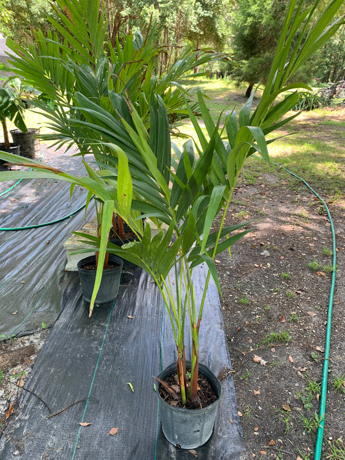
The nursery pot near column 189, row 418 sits 5.3 feet from the camera.
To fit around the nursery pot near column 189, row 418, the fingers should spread 0.8 feet.
